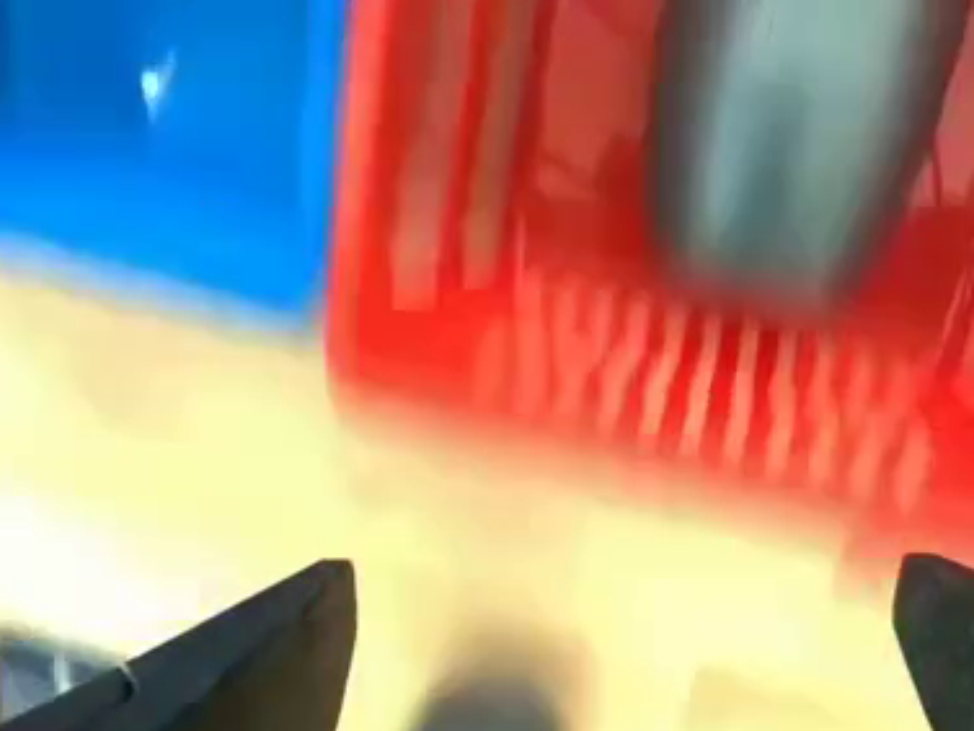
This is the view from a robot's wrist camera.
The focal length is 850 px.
What move do the gripper fingers need, in their own frame, to reach the red basket located at (946, 414), in mm? -> Right 62mm; up 8mm; forward 58mm
